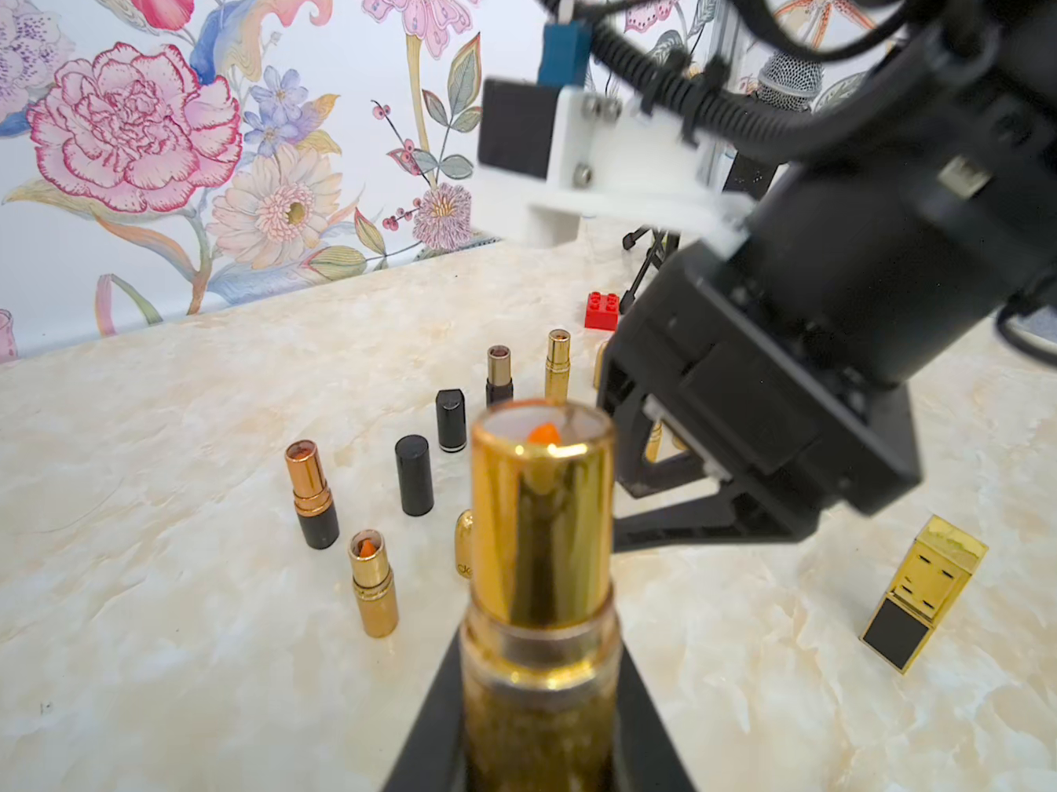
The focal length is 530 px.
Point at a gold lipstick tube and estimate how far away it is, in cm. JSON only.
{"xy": [554, 746], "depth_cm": 6.5}
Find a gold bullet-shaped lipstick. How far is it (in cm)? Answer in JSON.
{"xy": [365, 552], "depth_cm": 24.8}
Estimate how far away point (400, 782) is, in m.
0.06
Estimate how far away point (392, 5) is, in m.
0.54
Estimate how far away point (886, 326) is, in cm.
10.8
